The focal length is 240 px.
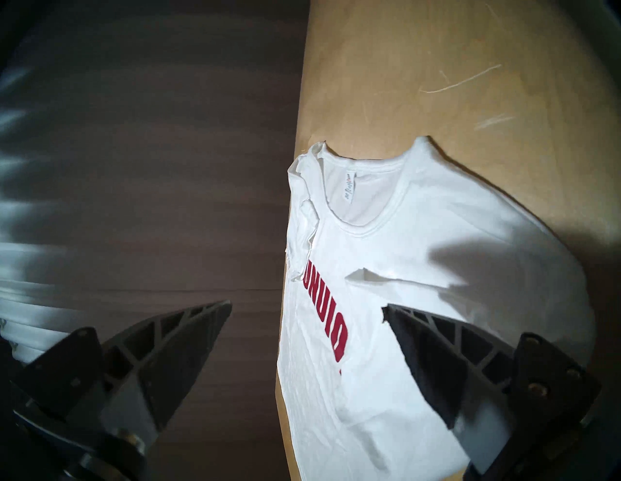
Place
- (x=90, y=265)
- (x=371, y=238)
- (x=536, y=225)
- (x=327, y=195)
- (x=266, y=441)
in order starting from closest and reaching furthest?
(x=536, y=225)
(x=371, y=238)
(x=327, y=195)
(x=90, y=265)
(x=266, y=441)

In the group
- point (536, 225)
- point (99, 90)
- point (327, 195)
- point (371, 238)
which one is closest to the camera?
point (536, 225)

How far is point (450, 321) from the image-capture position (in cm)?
7.8

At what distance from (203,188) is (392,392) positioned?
1.014 metres

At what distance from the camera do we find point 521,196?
8.9 cm

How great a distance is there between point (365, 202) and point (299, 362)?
0.382 metres

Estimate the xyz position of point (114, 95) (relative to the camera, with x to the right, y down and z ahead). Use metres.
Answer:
(-0.750, -0.555, 0.753)

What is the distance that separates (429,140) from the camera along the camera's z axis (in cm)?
14.3

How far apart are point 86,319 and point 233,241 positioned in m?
1.000

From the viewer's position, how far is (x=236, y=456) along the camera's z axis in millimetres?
1745

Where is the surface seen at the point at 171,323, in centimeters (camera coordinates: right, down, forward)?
(-4.9, 3.0, 7.9)

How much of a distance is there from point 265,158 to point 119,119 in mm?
605

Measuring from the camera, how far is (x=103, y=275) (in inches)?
40.77

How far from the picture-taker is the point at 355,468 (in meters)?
0.220

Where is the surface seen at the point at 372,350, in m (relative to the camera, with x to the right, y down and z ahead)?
(0.055, 0.094, 0.189)

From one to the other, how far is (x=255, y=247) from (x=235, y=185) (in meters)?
0.318

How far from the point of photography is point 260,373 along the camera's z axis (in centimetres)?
153.3

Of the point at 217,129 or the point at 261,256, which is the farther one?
the point at 261,256

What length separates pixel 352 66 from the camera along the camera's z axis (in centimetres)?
24.3

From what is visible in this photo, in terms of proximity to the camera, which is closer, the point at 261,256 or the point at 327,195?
the point at 327,195

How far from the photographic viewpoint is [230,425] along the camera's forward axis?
172.5cm

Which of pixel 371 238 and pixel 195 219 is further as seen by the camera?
pixel 195 219

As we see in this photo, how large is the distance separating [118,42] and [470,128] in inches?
47.54
